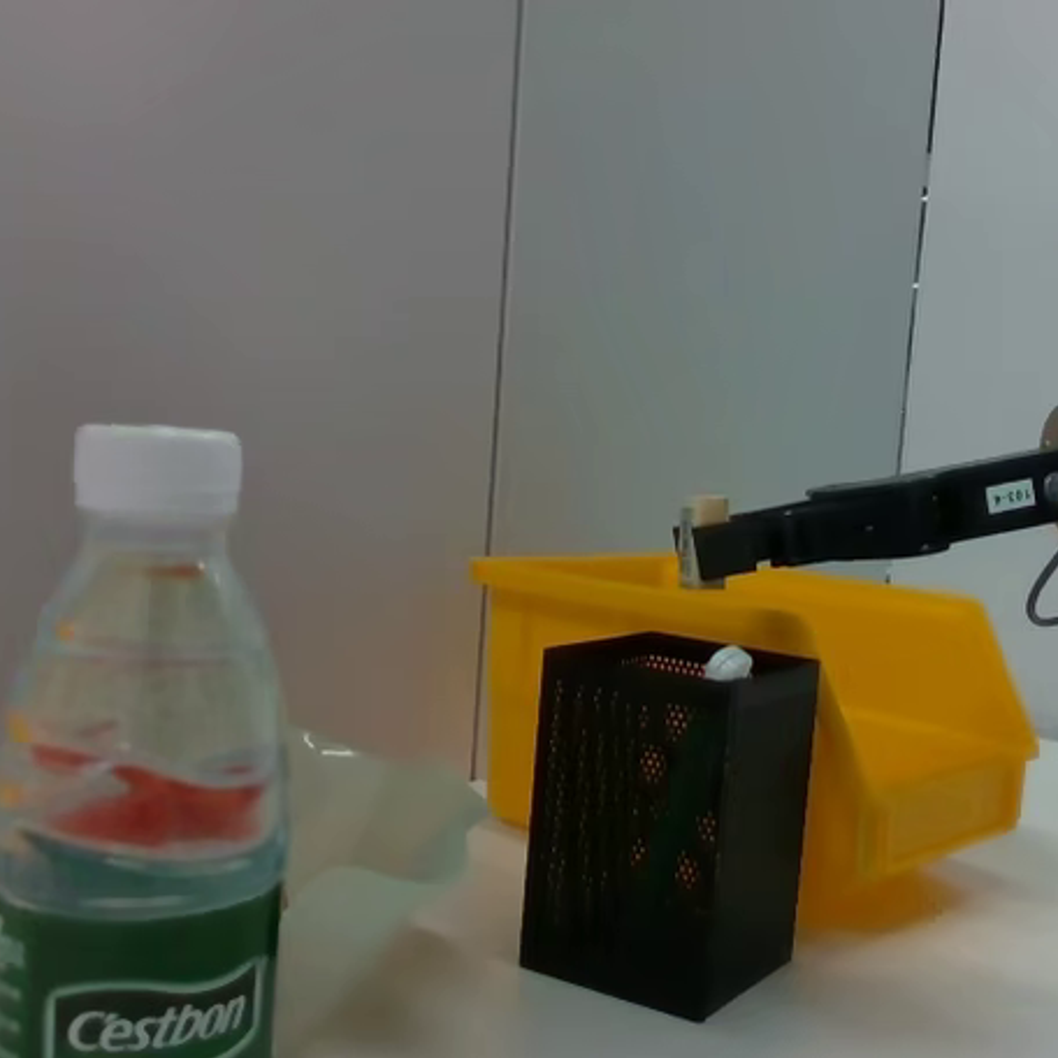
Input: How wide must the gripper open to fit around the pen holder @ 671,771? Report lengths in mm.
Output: ~96 millimetres.
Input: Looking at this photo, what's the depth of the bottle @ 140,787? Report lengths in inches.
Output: ~11.3 inches.
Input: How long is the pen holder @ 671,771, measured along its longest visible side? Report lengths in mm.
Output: ~135 millimetres.
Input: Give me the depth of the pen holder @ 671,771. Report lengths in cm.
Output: ~45.3 centimetres.
